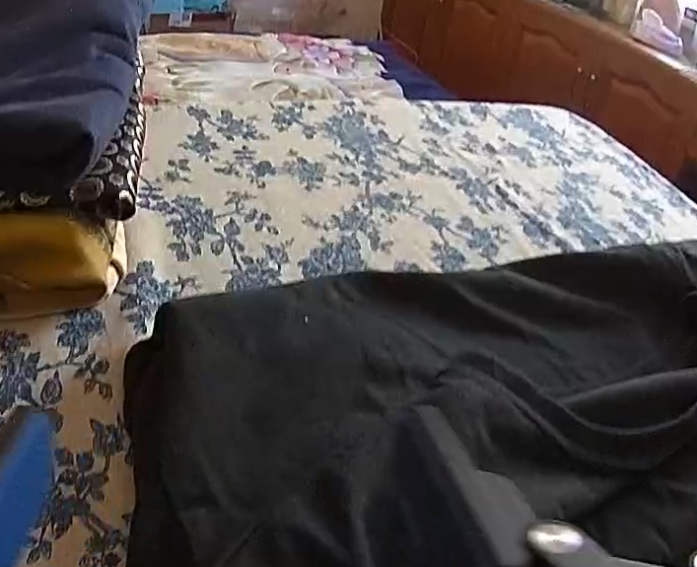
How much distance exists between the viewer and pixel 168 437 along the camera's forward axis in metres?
0.206

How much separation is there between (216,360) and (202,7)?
1941 millimetres

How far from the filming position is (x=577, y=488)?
215 millimetres

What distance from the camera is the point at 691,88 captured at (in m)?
1.302

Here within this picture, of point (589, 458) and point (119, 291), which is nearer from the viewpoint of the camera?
point (589, 458)

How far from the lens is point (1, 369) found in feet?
0.774

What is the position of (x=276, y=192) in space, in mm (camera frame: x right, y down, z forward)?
(-46, -58, 389)

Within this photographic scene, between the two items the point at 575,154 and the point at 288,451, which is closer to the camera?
the point at 288,451

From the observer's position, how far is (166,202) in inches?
14.04

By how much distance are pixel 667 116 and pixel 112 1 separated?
4.764 ft

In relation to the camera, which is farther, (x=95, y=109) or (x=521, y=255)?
(x=521, y=255)

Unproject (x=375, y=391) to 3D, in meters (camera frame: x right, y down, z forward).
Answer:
(0.011, 0.043, 0.243)

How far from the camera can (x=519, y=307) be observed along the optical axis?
0.297 metres

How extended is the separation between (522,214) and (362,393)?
24.4 centimetres

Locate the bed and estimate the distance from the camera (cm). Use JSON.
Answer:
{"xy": [337, 176], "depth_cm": 42.2}

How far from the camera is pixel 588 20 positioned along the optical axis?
1.573m

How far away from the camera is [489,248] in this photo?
386 mm

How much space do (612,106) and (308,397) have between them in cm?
158.3
